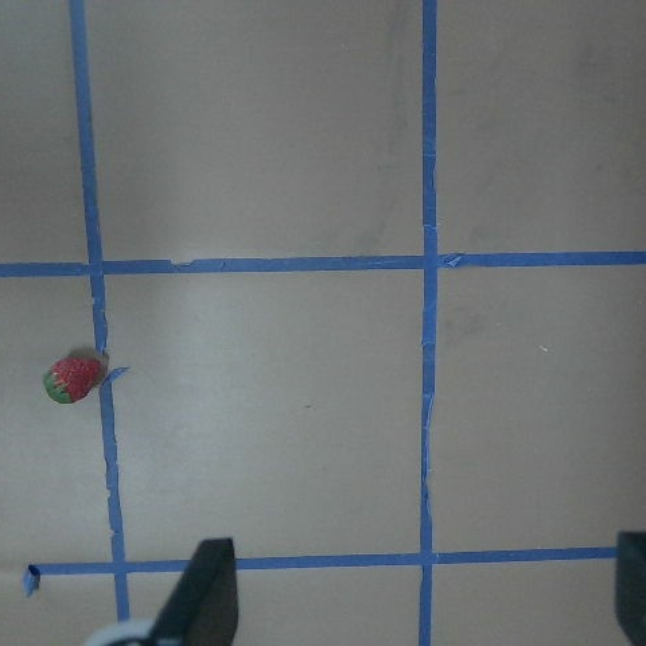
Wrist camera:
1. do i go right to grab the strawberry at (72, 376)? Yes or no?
No
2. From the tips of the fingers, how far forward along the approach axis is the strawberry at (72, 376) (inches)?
Approximately 10.9 in
